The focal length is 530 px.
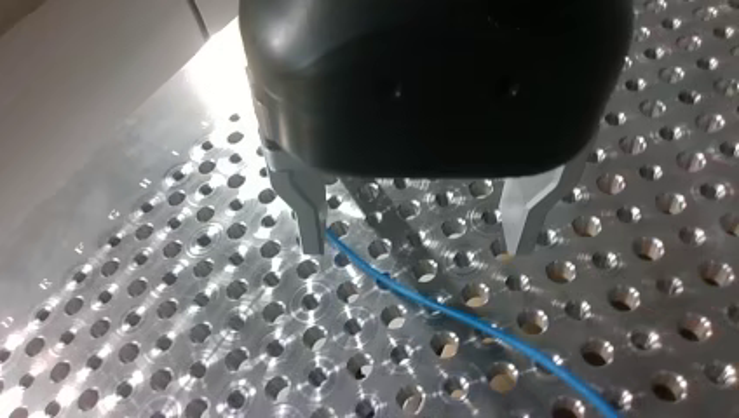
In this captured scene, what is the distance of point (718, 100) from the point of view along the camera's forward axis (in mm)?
197

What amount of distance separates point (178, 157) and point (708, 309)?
22.4cm

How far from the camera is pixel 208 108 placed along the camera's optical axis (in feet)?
0.889

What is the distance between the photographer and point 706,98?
7.85 inches

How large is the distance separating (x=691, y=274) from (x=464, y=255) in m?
0.070

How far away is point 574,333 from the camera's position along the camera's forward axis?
0.162 meters

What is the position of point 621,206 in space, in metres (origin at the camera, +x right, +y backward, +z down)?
(0.085, -0.183, -0.007)

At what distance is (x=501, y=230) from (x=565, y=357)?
0.163 ft

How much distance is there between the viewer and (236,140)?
0.252 meters

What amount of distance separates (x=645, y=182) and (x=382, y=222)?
0.094 metres

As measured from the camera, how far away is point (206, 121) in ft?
0.872

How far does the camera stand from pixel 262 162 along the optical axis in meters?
0.239

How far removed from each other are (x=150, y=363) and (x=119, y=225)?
0.246 feet

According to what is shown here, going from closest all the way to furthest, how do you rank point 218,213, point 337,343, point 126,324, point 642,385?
point 642,385, point 337,343, point 126,324, point 218,213

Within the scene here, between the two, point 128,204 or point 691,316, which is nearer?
point 691,316

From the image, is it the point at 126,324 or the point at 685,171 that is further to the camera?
the point at 126,324

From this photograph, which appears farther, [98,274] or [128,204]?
[128,204]

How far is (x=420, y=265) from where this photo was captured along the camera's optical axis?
19.0cm

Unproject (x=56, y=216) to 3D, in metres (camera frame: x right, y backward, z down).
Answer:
(-0.151, -0.252, -0.004)

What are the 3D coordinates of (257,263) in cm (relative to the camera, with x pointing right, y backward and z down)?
(-4.6, -20.8, 1.5)

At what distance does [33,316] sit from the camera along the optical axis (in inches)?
8.67

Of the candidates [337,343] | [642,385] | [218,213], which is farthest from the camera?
[218,213]

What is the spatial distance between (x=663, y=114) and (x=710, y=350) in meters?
0.093
